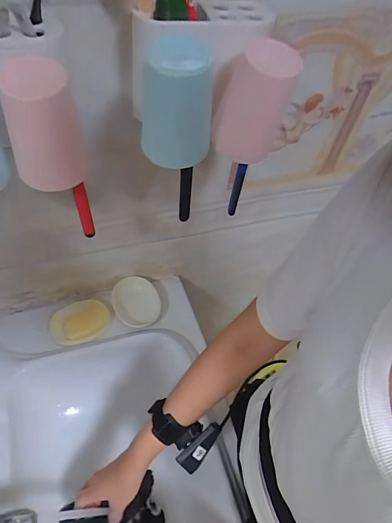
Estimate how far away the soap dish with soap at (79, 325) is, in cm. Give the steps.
Endpoints: (50, 332), (110, 312)
Actual span ~ 12.9 cm
Apparent span = sqrt((110 - 50)**2 + (332 - 312)**2) = 63 px
Focal length ~ 350 px
Depth = focal length * actual span / apparent span = 350 * 12.9 / 63 = 71.7 cm
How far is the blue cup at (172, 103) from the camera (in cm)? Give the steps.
Endpoints: (179, 36), (175, 169)
Actual span ~ 14.0 cm
Apparent span = sqrt((179 - 175)**2 + (169 - 36)**2) = 133 px
Depth = focal length * actual span / apparent span = 350 * 14.0 / 133 = 36.8 cm
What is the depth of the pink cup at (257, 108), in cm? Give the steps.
Endpoints: (278, 40), (232, 162)
Actual span ~ 14.6 cm
Apparent span = sqrt((278 - 232)**2 + (162 - 40)**2) = 130 px
Depth = focal length * actual span / apparent span = 350 * 14.6 / 130 = 39.3 cm
